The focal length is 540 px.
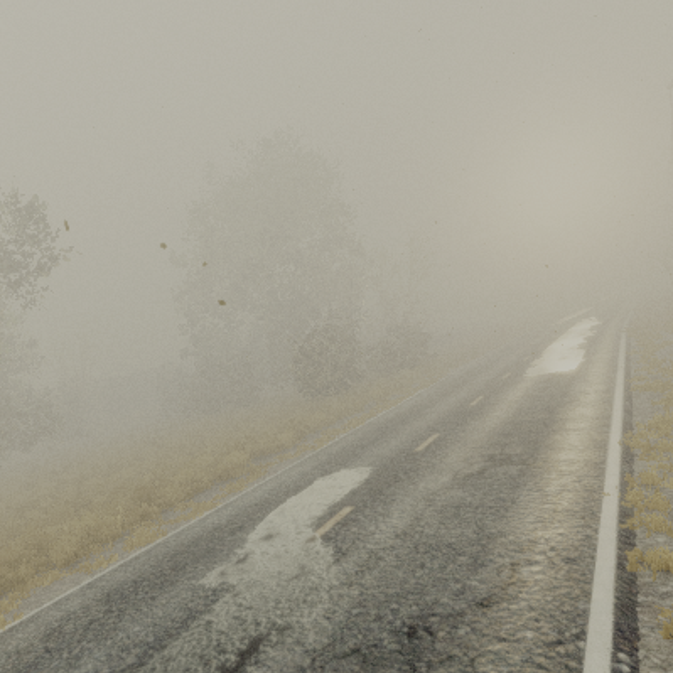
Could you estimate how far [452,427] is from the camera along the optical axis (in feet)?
45.0

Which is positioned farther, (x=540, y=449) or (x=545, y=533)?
(x=540, y=449)

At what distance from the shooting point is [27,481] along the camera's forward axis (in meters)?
21.2

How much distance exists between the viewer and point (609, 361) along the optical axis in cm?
1991

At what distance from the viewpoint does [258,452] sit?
17.2m

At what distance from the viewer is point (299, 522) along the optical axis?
8.55 metres

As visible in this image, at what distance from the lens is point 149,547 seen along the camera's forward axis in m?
9.15

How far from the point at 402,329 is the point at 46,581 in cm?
3234

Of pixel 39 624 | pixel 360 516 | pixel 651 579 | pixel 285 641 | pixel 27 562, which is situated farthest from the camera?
pixel 27 562

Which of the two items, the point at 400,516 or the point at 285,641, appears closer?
the point at 285,641

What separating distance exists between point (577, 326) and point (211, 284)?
2500 centimetres

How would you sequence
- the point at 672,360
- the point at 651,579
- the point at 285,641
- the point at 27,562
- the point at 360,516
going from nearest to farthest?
the point at 285,641 → the point at 651,579 → the point at 360,516 → the point at 27,562 → the point at 672,360

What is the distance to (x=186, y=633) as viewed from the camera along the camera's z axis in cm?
536

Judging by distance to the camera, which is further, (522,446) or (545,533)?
(522,446)

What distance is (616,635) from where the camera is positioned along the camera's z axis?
4.49m

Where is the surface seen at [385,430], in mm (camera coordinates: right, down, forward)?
(1305, 2759, 15509)

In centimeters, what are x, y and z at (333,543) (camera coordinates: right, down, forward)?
(-7, 290, 726)

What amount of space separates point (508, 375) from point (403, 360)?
13.5m
